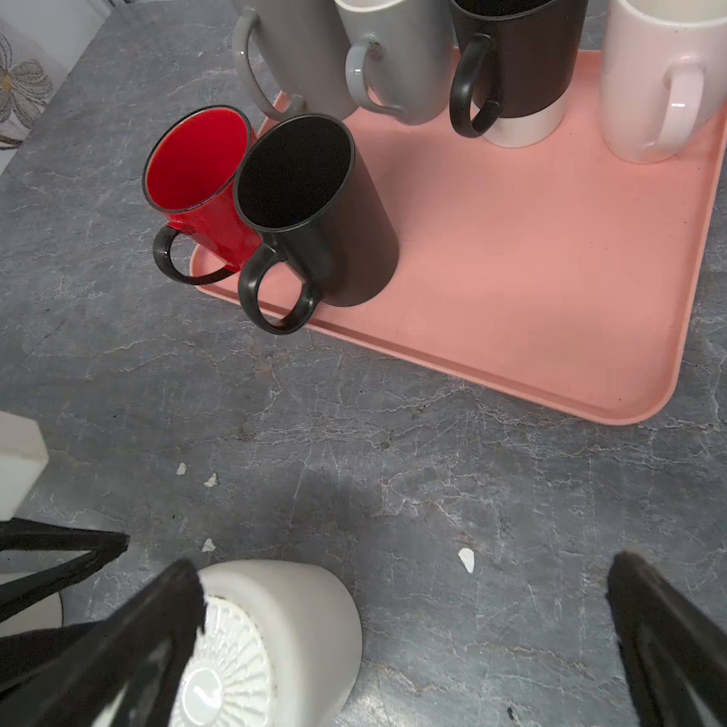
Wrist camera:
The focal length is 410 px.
How far left/right must the TCP travel to sit in line with the handle at pixel (470, 127)? [inches] Tell me briefly.
Close to 1.8 in right.
The red cup: nearer than 8 in to the end effector's fingertips?
No.
If you want to line up with the mug at pixel (305, 190), is it a left or a right move? Tell me briefly.
I'm going with left.
distance gripper fingertips→the pink tray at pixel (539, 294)? [inches] Tell me briefly.
Approximately 8.9 in.
